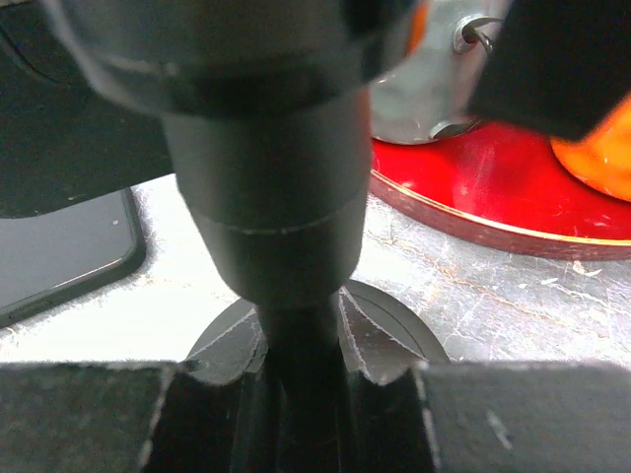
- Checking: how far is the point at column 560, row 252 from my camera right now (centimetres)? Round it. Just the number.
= 18
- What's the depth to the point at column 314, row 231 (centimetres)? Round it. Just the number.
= 6
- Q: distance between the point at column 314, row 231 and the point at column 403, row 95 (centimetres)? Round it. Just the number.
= 17
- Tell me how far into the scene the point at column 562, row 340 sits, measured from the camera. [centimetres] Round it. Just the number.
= 16
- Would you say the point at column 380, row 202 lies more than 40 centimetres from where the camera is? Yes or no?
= no
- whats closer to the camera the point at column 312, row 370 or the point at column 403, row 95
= point at column 312, row 370
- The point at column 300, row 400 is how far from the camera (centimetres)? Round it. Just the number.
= 10
